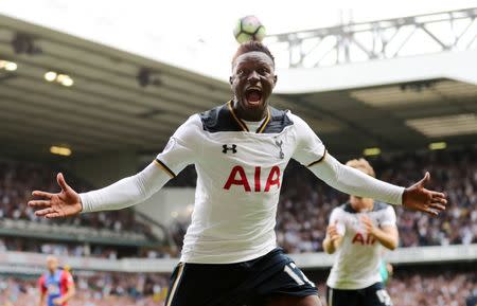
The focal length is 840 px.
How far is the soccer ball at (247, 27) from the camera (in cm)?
784.4
